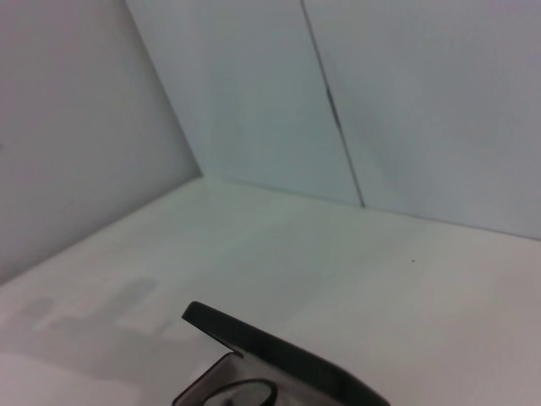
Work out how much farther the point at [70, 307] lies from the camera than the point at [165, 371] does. approximately 16.9cm
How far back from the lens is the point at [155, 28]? approximately 78.0cm
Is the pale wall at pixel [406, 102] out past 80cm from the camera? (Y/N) N
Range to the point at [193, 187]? approximately 90.6cm
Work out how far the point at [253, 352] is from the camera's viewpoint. approximately 35.4cm
